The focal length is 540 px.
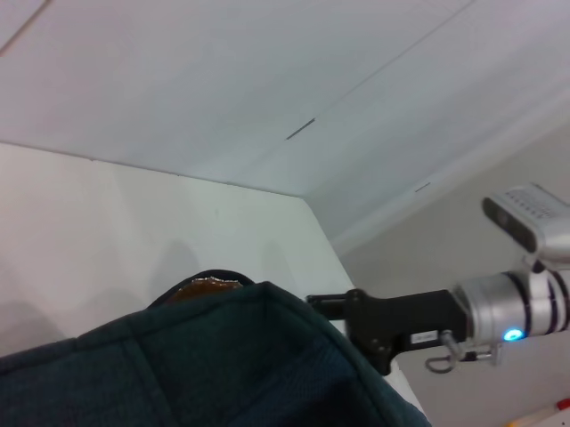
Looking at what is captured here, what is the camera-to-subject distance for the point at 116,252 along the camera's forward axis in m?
0.45

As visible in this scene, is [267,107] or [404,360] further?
[404,360]

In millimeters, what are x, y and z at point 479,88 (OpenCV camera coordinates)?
(301, -192, 822)

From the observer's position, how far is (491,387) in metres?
1.48

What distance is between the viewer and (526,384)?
4.787 feet

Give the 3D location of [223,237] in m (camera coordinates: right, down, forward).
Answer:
(-0.064, 0.024, 0.617)

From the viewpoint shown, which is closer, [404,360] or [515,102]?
[515,102]

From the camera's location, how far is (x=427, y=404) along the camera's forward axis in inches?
60.60

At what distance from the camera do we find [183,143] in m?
0.55

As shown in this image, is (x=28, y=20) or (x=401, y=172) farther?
(x=401, y=172)

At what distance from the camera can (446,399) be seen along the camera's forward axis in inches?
59.89

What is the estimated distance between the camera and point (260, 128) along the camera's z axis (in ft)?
1.95

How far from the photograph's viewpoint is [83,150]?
47.3 centimetres

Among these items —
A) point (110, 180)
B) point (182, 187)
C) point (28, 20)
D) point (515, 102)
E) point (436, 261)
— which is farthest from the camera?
point (436, 261)

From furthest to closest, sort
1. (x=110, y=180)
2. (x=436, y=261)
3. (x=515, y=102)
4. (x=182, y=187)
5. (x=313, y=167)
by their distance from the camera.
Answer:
(x=436, y=261) → (x=515, y=102) → (x=313, y=167) → (x=182, y=187) → (x=110, y=180)

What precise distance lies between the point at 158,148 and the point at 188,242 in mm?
99

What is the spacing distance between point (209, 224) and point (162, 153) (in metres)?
0.10

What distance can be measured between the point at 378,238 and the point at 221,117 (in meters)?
1.11

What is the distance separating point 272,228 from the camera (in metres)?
0.75

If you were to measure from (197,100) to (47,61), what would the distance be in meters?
0.15

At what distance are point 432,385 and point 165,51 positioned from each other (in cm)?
137.8

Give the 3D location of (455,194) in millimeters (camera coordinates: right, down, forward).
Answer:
(486, -60, 1504)

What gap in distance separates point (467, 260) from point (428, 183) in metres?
0.34
